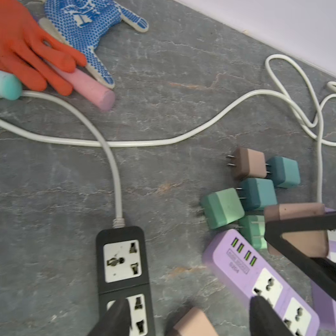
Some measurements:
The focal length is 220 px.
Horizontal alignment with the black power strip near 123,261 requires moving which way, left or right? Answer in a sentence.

The black power strip near 123,261 lies to the gripper's left.

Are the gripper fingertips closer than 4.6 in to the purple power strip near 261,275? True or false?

false

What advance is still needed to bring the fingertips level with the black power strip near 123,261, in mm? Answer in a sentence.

Measured along the approach axis, the fingertips are short of the black power strip near 123,261 by 103 mm.

